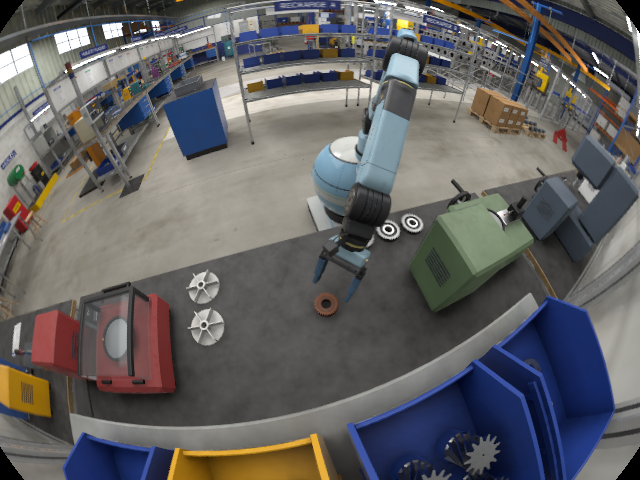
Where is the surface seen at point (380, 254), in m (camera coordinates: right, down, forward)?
(0.191, 0.046, 0.707)

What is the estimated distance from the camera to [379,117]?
1.404ft

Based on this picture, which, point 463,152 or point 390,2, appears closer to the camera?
point 463,152

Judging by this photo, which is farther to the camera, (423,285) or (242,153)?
(242,153)

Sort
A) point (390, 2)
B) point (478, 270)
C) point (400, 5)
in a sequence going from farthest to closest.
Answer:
point (400, 5) > point (390, 2) > point (478, 270)

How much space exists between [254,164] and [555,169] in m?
5.54

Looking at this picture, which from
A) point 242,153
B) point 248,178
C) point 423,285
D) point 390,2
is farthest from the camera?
point 390,2

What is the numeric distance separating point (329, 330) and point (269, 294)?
0.20 metres

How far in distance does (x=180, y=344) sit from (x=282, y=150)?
243.1cm

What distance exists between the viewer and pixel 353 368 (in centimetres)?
51.3

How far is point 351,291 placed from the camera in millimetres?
533

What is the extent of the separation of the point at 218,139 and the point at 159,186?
94.6 cm

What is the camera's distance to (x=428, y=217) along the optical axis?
795mm

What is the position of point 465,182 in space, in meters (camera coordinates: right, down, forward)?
(1.686, -0.666, 2.237)

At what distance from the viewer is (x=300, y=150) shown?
2536mm

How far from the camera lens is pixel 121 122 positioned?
8.851 feet

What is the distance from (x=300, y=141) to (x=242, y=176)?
0.88 m

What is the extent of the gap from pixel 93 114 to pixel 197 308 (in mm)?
2732

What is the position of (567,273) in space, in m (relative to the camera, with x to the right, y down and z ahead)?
(1.156, 0.157, 0.612)

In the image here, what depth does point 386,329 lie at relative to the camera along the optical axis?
22.41 inches

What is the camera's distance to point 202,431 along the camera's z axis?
128 millimetres

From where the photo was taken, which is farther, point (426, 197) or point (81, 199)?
point (81, 199)

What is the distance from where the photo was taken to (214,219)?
1944 mm
